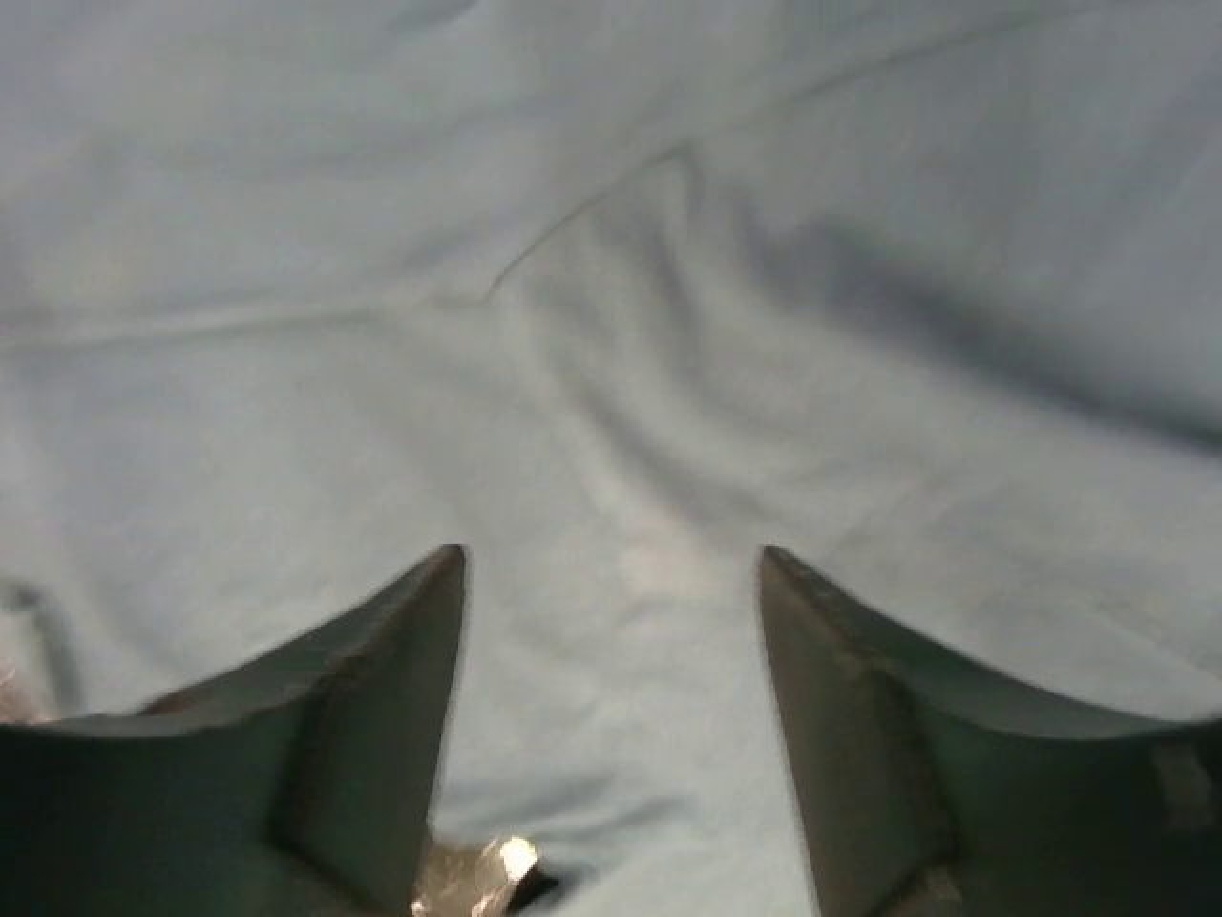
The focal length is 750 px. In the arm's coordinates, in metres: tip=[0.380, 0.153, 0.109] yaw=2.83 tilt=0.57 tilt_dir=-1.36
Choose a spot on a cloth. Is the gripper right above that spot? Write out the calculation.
Cloth: pixel (613, 297)
Where the gripper would land: (708, 416)
Gap right in the image ~ -0.031 m
Gap up in the image ~ 0.036 m
Image right, in the arm's axes = (cos(yaw), sin(yaw)) = (cos(2.83), sin(2.83)) = (-0.952, 0.307)
Image up, in the arm's axes = (-sin(yaw), cos(yaw)) = (-0.307, -0.952)
Move = gap right * image right + gap up * image up = -0.031 * (-0.952, 0.307) + 0.036 * (-0.307, -0.952) = (0.018, -0.044) m
Goal = tip + move = (0.380, 0.153) + (0.018, -0.044) = (0.398, 0.109) m
Length of the move = sqrt(0.018**2 + (-0.044)**2) = 0.048 m
Lined up (within 0.02 m)? 0.048 >= 0.02, so no
